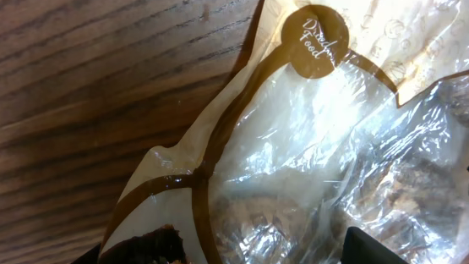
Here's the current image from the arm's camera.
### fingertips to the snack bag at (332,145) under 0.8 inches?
nope

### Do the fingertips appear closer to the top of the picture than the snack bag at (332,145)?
nope

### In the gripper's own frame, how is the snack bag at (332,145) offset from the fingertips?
right by 1.4 inches, up by 1.1 inches, forward by 0.7 inches

